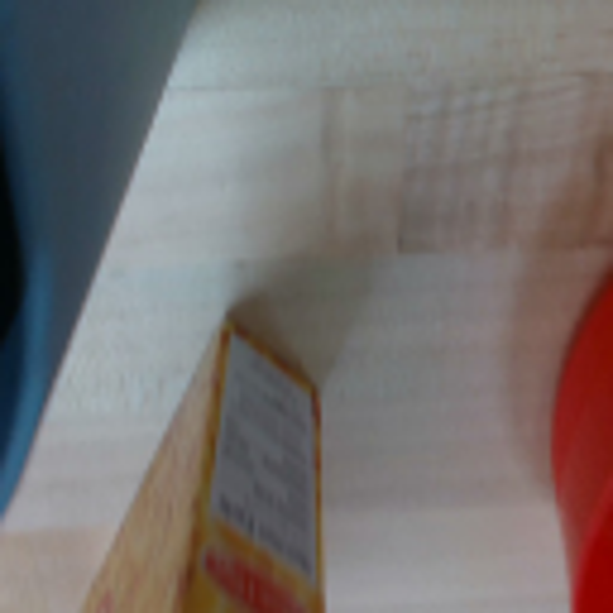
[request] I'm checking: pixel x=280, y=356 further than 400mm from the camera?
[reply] no
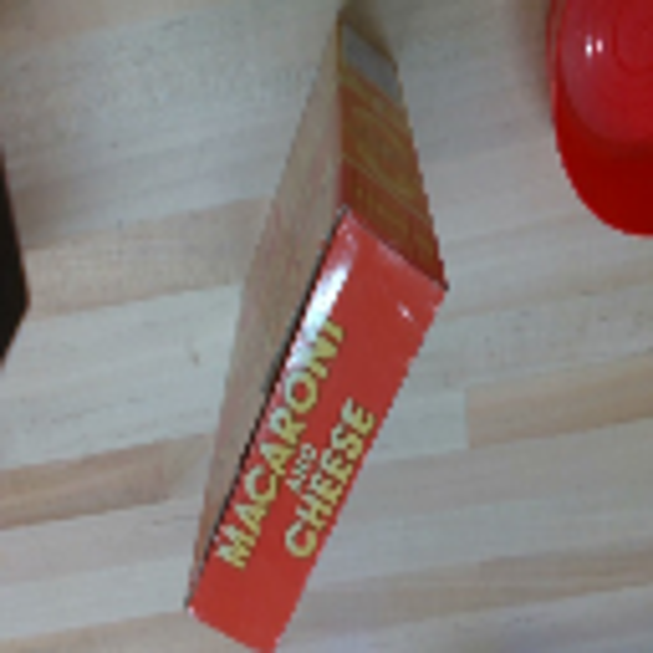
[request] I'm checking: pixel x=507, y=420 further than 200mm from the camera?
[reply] yes
